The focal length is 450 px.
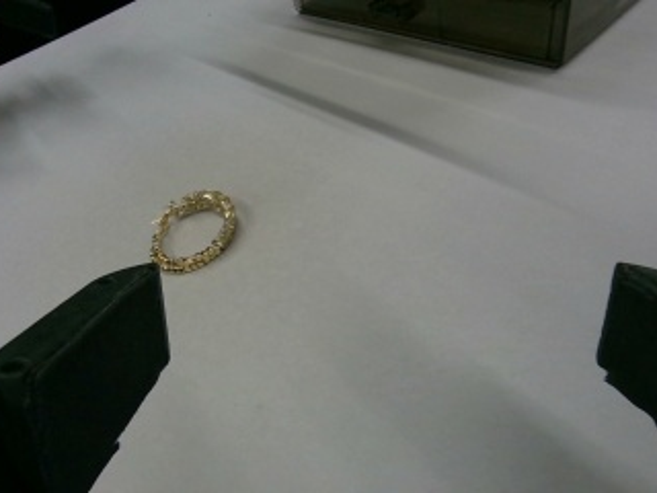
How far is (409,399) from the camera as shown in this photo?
13.7cm

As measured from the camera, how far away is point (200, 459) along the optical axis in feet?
0.466

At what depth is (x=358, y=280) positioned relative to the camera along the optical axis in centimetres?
17.4

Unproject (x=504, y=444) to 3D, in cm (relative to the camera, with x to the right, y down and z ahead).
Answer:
(4.9, 5.5, 12.2)

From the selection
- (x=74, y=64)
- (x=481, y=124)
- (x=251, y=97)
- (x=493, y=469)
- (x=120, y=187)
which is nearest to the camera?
(x=493, y=469)

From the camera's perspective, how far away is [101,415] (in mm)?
70

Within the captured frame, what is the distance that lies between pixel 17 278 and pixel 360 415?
0.196 metres

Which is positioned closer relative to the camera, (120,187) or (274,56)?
(120,187)

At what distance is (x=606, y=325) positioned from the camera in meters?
0.087

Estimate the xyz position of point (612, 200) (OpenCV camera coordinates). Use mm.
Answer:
(110, -18, 168)

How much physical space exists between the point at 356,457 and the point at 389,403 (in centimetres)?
1.9

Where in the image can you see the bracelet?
[194, 231]

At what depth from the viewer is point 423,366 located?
14.4 centimetres

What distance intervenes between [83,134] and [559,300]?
32.5 centimetres

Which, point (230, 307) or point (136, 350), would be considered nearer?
point (136, 350)

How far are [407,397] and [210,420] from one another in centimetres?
6.6

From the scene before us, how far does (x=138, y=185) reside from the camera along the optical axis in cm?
25.9

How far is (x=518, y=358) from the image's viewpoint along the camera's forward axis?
13.8 centimetres
